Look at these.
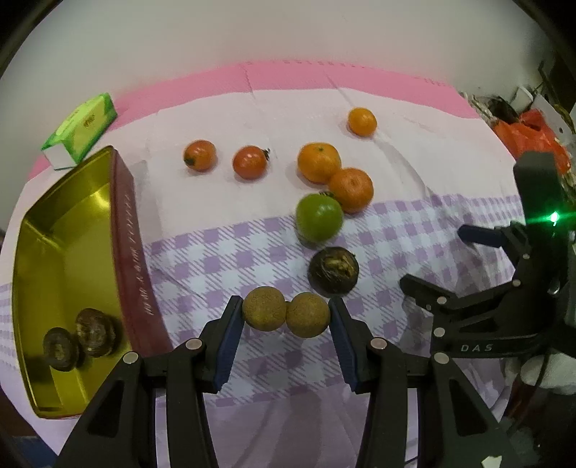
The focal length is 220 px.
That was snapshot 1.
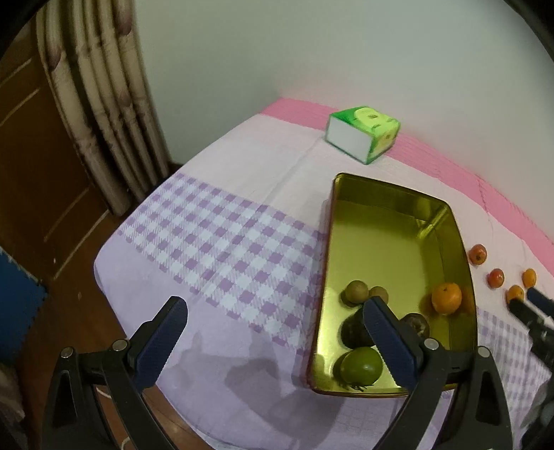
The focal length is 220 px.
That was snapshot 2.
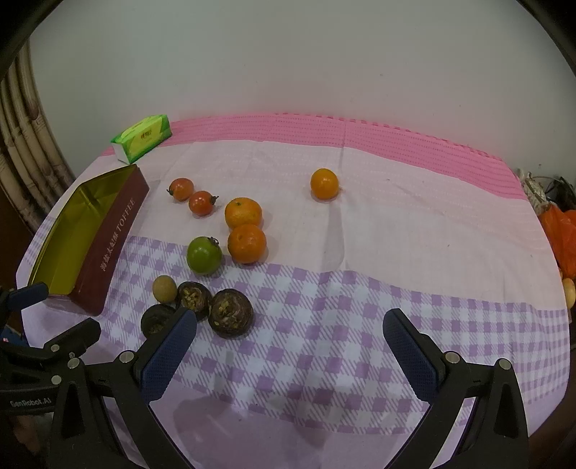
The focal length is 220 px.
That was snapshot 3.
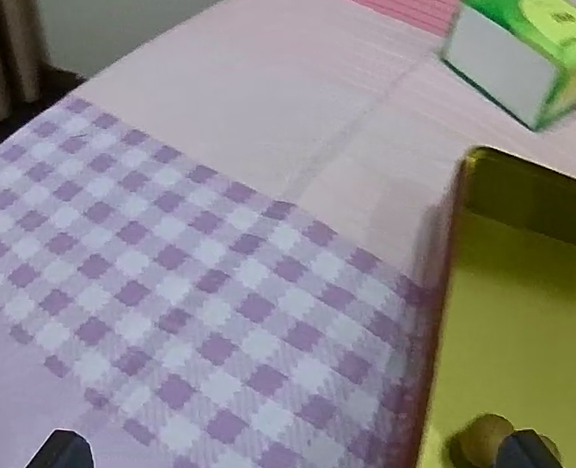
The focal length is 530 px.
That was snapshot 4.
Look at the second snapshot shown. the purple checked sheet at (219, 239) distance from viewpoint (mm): 249
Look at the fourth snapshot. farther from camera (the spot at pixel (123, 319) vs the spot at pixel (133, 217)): spot at pixel (133, 217)
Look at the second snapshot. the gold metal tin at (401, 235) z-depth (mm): 256
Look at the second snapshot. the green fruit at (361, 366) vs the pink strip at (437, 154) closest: green fruit
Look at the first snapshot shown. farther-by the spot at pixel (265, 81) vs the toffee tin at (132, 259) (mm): 171
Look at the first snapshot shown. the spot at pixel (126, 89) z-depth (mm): 294
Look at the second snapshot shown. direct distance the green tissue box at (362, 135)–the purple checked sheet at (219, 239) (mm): 276
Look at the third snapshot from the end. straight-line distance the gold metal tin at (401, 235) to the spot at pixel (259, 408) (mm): 258
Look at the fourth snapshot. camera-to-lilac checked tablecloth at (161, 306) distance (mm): 234
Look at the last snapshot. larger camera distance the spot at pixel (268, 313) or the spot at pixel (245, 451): spot at pixel (268, 313)
